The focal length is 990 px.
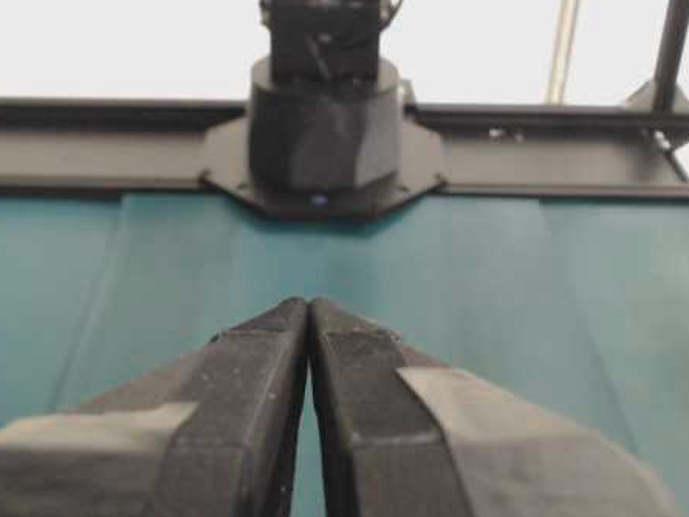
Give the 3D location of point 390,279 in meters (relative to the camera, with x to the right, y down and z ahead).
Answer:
(0.033, 0.015, 0.692)

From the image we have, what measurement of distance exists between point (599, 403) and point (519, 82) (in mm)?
726

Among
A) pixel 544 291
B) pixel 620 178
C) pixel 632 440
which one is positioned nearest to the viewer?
pixel 632 440

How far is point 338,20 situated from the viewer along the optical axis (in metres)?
0.726

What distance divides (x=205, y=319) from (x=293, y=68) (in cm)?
22.0

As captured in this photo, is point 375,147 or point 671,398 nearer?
point 671,398

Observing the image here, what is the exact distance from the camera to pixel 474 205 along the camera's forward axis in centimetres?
78.8

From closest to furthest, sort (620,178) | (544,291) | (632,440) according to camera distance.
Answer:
1. (632,440)
2. (544,291)
3. (620,178)

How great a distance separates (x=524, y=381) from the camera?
1.952ft

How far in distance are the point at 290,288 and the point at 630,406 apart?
23.8cm

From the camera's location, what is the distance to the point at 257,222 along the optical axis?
75.7 centimetres

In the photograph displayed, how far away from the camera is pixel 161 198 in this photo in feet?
2.571

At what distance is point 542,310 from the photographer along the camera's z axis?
66.2cm

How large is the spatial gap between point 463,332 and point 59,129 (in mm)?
470

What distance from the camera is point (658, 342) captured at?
0.633 m

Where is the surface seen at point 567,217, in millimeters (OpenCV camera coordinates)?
(175, -32, 774)

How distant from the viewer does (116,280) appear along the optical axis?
68.4 cm

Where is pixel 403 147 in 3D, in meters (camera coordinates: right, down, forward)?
(0.051, -0.096, 0.856)

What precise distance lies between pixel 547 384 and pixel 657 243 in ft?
0.677

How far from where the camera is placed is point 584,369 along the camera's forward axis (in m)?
0.607

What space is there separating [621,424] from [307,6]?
1.209ft

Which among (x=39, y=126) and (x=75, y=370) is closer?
(x=75, y=370)

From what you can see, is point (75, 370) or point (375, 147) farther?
point (375, 147)
